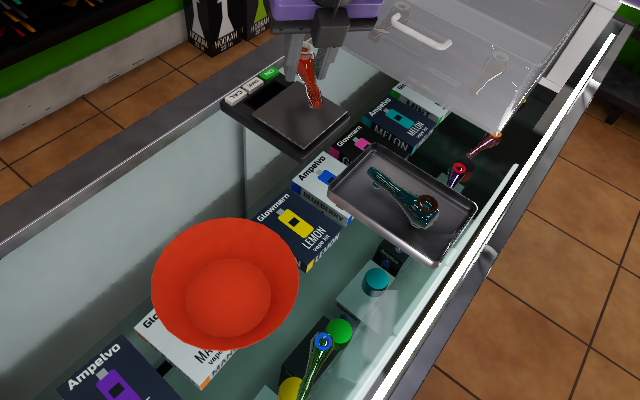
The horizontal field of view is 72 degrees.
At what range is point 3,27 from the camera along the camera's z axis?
1.223m

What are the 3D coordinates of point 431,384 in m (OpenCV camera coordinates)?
(0.346, 0.572, 1.378)

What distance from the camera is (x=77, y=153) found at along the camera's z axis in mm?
1735

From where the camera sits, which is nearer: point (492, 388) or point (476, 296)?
point (492, 388)

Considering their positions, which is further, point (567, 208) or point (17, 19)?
point (567, 208)

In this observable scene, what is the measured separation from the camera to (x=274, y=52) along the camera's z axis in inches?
27.86

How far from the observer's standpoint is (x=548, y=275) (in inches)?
65.41

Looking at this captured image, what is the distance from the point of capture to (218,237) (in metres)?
0.473

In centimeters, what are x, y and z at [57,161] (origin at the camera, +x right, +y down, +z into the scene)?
(-100.6, -14.8, 170.2)

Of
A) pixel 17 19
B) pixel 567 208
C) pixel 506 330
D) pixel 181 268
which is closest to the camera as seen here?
pixel 181 268

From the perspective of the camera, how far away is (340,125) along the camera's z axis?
1.999ft

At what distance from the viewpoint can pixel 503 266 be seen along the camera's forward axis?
5.451 ft

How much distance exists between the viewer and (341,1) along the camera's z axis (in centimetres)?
41.5

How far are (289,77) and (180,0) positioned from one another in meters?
1.804

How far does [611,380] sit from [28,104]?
2319 millimetres

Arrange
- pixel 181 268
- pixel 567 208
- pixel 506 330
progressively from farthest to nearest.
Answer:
pixel 567 208, pixel 506 330, pixel 181 268

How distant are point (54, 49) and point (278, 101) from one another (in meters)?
1.532

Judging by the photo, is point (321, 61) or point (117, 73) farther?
point (117, 73)

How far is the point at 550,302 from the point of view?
5.234ft

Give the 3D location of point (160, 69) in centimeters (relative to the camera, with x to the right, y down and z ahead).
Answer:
(-74.5, -60.9, 207.4)

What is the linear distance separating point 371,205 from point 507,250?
4.396 ft

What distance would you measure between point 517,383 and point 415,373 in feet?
3.882

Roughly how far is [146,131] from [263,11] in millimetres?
1873
